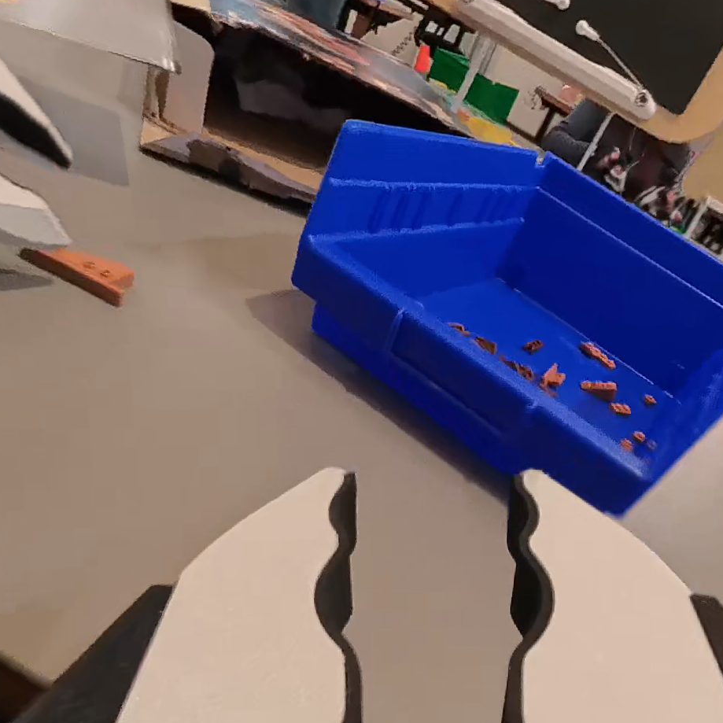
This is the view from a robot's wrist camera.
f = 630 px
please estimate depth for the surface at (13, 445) It's 22.2 cm away.
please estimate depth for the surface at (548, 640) It's 7.6 cm away.
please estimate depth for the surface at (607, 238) It's 51.8 cm away.
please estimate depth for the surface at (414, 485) It's 28.0 cm away.
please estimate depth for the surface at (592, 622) It's 7.9 cm away.
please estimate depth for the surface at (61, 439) It's 23.3 cm away.
